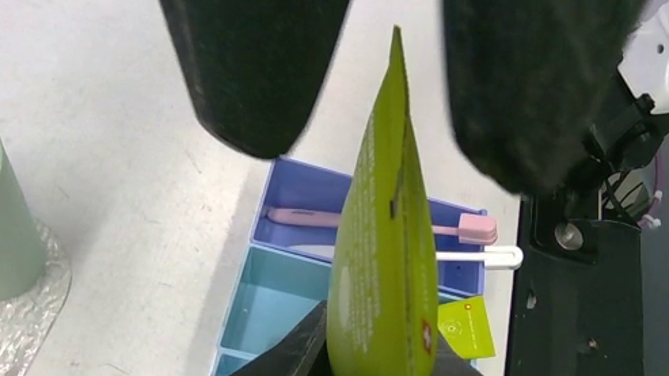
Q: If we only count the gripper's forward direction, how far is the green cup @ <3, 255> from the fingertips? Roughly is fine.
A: 11 cm
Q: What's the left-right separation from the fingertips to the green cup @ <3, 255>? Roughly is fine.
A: left by 23 cm
